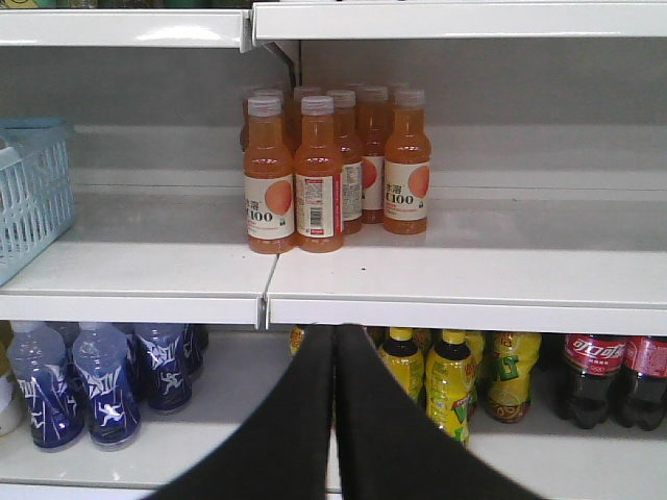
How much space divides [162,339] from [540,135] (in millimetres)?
669

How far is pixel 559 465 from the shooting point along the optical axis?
0.726m

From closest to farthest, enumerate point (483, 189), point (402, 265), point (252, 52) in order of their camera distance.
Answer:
point (402, 265) < point (252, 52) < point (483, 189)

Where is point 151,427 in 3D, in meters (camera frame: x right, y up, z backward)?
(-0.277, -0.299, -0.802)

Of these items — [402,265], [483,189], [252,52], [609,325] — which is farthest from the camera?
[483,189]

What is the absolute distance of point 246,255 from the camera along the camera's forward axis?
67.3cm

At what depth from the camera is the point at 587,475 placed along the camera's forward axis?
0.709m

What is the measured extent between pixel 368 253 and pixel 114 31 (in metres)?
0.383

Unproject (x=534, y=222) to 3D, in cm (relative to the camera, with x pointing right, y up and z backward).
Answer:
(30.2, 1.8, -77.2)

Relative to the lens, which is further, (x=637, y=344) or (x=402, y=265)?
(x=637, y=344)

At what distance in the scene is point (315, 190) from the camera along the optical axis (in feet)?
2.111

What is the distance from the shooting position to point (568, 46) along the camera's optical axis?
0.772 meters

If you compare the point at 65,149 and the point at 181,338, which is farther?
the point at 181,338

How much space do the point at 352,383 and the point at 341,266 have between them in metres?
0.554

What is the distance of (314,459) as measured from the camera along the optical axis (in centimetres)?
6.7

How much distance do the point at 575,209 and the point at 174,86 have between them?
2.190 ft

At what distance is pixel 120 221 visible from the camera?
0.784 meters

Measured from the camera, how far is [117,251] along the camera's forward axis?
0.688 m

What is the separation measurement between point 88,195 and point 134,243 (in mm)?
245

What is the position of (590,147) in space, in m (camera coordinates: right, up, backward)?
(0.413, 0.139, -0.827)

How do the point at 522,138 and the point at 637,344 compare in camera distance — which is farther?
the point at 522,138

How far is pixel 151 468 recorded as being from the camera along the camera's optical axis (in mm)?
732

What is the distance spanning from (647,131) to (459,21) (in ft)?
1.749
